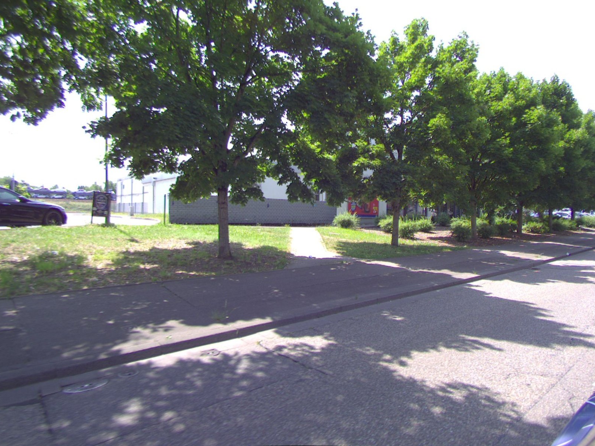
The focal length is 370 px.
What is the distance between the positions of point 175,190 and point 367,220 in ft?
61.3

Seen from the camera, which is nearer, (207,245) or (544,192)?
(207,245)

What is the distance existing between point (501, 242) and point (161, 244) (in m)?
16.9

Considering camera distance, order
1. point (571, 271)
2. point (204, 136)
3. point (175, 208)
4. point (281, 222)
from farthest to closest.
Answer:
point (281, 222), point (175, 208), point (571, 271), point (204, 136)

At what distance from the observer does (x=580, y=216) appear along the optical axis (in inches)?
1488

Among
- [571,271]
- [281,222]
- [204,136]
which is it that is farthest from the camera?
[281,222]

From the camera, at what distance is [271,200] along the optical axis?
21.9m

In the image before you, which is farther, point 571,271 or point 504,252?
point 504,252

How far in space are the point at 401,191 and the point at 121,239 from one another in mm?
10611

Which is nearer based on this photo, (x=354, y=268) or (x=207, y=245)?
(x=354, y=268)

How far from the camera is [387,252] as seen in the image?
43.0 ft

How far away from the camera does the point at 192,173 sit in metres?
10.4

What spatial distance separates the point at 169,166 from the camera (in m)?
11.9

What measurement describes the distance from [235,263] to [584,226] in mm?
40309

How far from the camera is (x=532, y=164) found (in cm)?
1726

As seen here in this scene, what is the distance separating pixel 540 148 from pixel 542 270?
356 inches

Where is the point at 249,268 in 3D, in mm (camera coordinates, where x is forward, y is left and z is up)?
(8967, 1165, -1058)

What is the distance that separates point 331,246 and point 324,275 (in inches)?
225

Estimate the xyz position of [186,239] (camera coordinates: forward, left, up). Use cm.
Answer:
(1283, 385, -56)

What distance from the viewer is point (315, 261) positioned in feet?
35.5

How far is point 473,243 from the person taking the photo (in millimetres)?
18151

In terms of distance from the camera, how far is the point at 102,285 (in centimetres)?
656

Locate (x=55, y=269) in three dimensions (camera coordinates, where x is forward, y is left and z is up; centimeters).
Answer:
(769, 499, -93)
